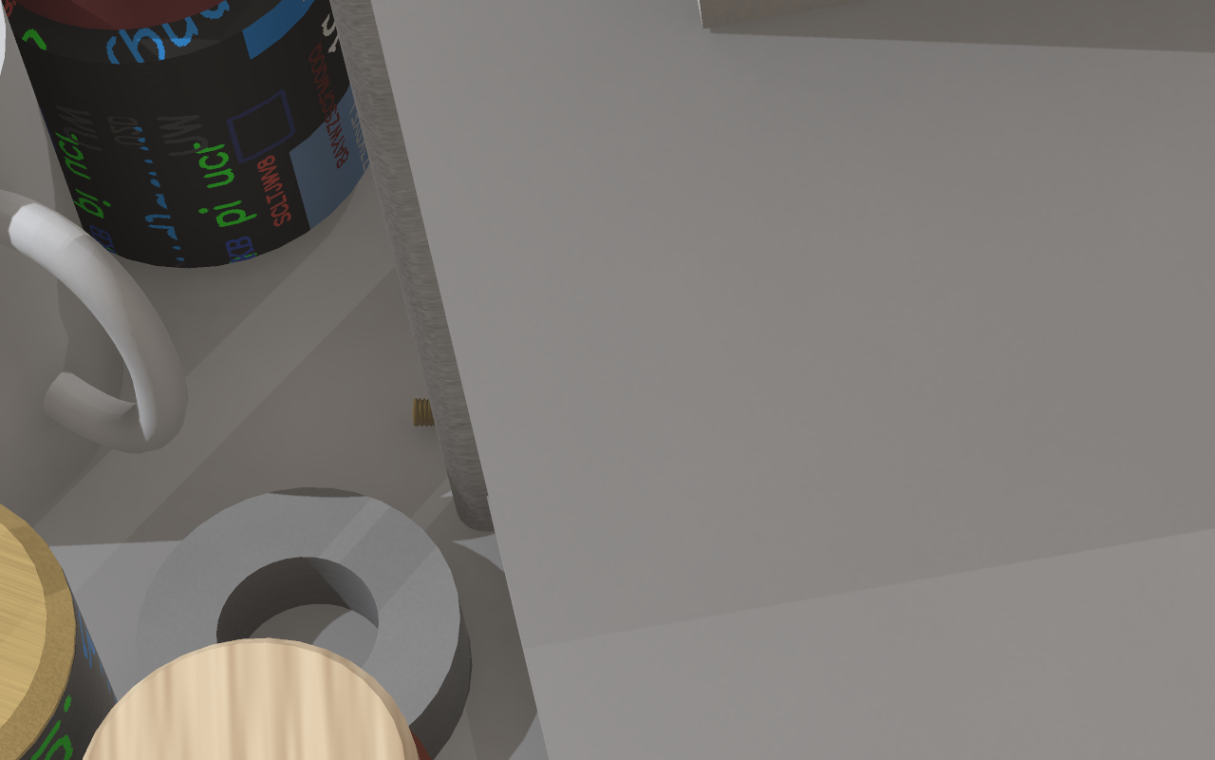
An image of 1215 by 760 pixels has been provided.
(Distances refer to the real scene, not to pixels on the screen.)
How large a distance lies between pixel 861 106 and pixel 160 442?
32.1 centimetres

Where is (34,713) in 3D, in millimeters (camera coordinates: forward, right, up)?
(692, -95, -55)

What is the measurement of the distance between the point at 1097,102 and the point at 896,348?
0.143ft

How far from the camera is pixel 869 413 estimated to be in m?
0.497

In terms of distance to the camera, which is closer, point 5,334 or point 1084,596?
point 1084,596

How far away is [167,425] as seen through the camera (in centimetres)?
80.7

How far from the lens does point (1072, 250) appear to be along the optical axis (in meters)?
0.506

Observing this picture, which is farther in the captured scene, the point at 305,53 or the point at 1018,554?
the point at 305,53

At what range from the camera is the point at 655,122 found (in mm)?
523

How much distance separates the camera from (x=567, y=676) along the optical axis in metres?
0.482

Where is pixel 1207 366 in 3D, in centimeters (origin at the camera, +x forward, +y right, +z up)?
(49.6, 7.1, 0.2)

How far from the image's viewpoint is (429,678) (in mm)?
804

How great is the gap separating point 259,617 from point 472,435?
61mm

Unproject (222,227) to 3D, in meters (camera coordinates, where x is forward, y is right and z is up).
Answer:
(0.865, -0.080, 0.032)

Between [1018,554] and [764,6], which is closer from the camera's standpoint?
[1018,554]

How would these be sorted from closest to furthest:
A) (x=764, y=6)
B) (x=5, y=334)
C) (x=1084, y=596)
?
(x=1084, y=596), (x=764, y=6), (x=5, y=334)

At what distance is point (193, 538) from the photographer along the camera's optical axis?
2.710ft

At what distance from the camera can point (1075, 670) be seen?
0.476 meters

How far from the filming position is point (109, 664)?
0.834 metres

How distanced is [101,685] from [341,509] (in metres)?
0.114

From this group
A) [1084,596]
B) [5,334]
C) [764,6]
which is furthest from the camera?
[5,334]

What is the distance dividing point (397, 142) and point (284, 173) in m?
0.134
